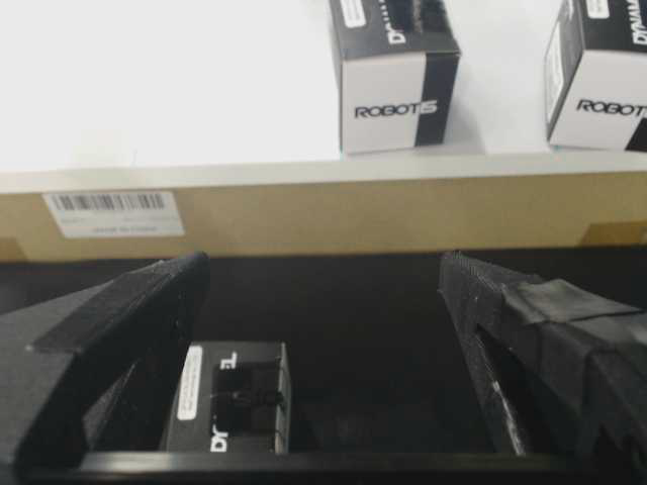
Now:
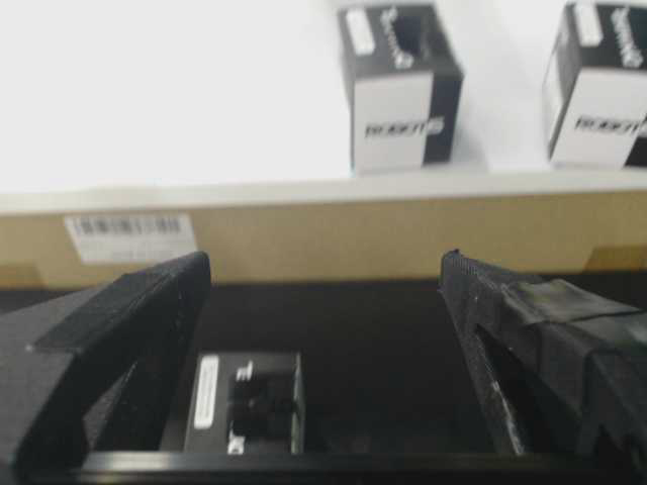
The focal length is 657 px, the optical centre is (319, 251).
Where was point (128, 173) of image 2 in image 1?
[106, 152]
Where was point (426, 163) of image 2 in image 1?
[418, 144]
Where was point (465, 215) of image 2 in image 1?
[459, 193]
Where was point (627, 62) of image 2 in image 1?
[637, 38]
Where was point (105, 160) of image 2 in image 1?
[82, 138]
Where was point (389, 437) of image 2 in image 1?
[377, 419]
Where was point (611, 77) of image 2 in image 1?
[616, 58]
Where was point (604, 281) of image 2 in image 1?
[600, 258]
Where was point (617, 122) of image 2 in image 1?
[620, 106]
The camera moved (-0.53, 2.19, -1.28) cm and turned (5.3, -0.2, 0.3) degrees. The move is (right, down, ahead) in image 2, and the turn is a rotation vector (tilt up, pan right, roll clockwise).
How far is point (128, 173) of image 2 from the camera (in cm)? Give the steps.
Match in image 1: (106, 152)
Lens distortion: small
With the camera's turn undone = (106, 152) rotated by (-5.3, 0.2, -0.3) degrees = (110, 215)
Disparity in y = 215 - 173 = 42 px
Pixels from centre = 215 - 251 = -36 px
Depth = (focal length · move down - pixels from centre · move ahead) / disparity = (657 · 2.19 - (-36) · (-1.28)) / 42 = (1438.83 - 46.08) / 42 = 1392.75 / 42 = 33.2 cm
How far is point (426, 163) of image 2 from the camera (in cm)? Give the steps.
Match in image 1: (418, 144)
Lens distortion: small
With the camera's turn undone = (418, 144) rotated by (-5.3, 0.2, -0.3) degrees = (419, 205)
Disparity in y = 205 - 163 = 42 px
Pixels from centre = 205 - 251 = -46 px
Depth = (focal length · move down - pixels from centre · move ahead) / disparity = (657 · 2.19 - (-46) · (-1.28)) / 42 = (1438.83 - 58.88) / 42 = 1379.95 / 42 = 32.9 cm
